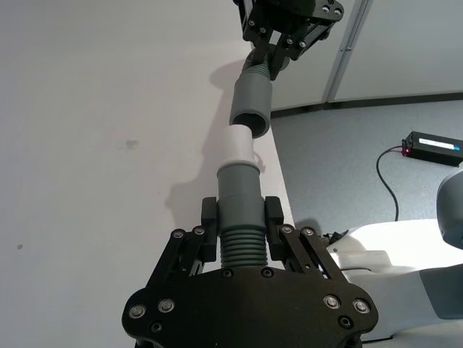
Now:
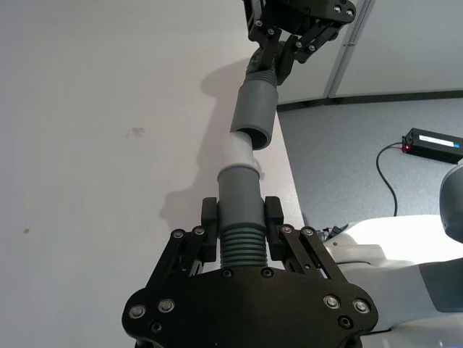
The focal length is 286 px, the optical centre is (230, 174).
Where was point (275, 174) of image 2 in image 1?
[269, 183]
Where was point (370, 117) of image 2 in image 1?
[370, 121]
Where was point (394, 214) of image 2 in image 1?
[395, 219]
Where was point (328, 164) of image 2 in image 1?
[328, 169]
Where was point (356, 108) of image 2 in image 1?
[355, 112]
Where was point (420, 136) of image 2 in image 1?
[420, 139]
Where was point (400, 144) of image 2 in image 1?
[400, 148]
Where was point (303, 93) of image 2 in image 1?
[302, 99]
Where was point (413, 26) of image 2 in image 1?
[410, 30]
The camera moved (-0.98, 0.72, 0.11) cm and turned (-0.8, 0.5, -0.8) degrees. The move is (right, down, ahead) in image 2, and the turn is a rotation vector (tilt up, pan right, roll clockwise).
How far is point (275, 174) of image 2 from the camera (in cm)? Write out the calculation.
In image 1: (269, 183)
Lens distortion: small
With the camera's turn undone = (269, 183) rotated by (0.8, -0.5, 0.8) degrees = (266, 180)
Shift in x = 266 − 275 = -9 px, too small to triangulate
Depth ≈ 34.7 cm
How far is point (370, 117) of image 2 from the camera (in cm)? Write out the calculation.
In image 1: (370, 121)
Lens distortion: small
With the camera's turn undone = (370, 121) rotated by (0.8, -0.5, 0.8) degrees = (368, 119)
Shift in x = 368 − 370 = -2 px, too small to triangulate
Depth ≈ 113.4 cm
